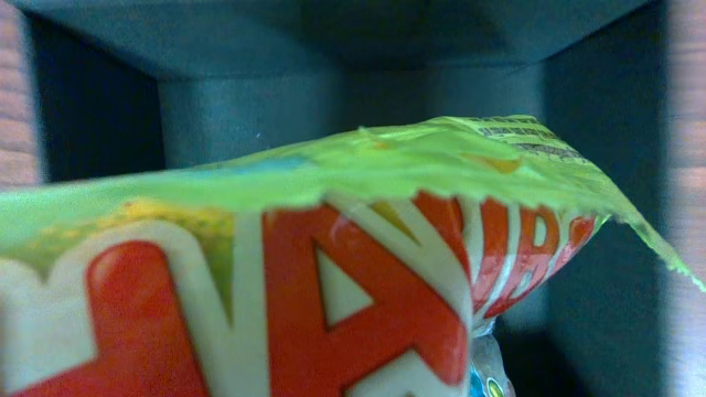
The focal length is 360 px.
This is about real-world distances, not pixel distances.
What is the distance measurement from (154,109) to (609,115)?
0.640ft

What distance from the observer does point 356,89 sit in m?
0.174

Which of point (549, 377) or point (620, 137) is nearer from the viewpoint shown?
point (620, 137)

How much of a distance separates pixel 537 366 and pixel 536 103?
0.454 ft

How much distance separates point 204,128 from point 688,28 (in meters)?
0.247

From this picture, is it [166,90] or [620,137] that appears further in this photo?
[166,90]

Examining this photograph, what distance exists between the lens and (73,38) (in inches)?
4.67

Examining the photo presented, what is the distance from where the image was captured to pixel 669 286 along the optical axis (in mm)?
121

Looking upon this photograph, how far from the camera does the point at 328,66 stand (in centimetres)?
16.7

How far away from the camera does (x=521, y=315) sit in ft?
0.617

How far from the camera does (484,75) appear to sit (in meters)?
0.175

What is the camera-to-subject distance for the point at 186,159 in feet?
0.569

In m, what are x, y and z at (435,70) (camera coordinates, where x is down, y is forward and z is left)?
(-0.063, 0.174, -0.039)

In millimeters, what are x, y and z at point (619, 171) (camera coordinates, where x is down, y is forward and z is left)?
(-11, 134, -100)

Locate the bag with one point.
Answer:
[330, 275]

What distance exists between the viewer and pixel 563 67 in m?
0.163

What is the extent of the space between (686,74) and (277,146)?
0.211m

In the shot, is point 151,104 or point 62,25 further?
point 151,104
